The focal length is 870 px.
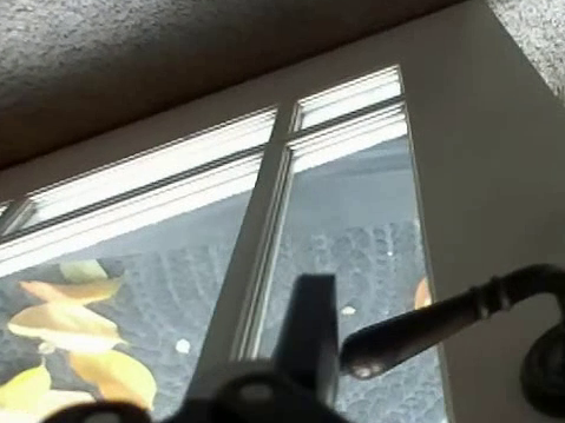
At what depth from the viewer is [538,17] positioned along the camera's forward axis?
45.67 inches

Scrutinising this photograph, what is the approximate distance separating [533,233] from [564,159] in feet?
0.327

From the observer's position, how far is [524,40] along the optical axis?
1174 millimetres

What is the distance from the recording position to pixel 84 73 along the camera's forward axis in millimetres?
1262

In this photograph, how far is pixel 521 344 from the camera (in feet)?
1.366

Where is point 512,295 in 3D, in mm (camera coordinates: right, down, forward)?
(101, 37, 370)

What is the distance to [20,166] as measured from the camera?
130.7 cm

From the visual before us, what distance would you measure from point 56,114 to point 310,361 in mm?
1220

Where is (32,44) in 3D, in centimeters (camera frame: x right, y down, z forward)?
(-33.7, -23.0, 125.0)

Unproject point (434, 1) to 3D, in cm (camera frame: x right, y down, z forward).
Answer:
(20.9, -28.9, 116.7)

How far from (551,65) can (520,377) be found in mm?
890

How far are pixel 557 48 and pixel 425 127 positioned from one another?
0.513 meters

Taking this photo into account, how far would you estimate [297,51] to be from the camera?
121.8 cm

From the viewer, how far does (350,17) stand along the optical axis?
119.0 centimetres

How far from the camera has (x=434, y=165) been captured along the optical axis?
0.672 m

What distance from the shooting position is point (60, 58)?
125.5 cm
